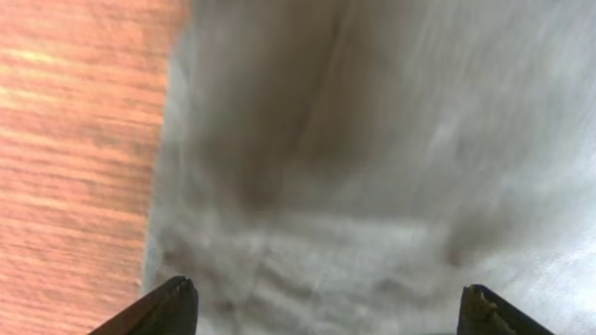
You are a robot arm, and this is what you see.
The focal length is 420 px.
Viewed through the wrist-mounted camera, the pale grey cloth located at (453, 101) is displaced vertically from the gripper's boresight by 1.6 inches up.
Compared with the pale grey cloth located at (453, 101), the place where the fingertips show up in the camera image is lower.
